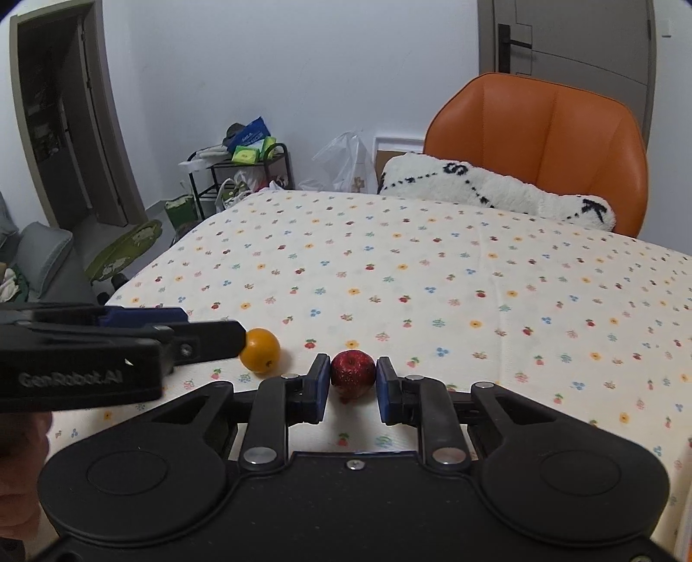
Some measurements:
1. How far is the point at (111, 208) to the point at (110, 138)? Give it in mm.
The distance is about 658 mm.
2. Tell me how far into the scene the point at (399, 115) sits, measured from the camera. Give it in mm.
It's about 1383 mm away.
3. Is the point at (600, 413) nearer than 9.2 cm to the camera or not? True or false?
False.
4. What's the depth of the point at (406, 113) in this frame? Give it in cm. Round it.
Maybe 137 cm.
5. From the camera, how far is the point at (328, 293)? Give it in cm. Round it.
The point at (328, 293) sits about 24 cm away.
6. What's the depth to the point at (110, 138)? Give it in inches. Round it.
Roughly 68 in from the viewpoint.
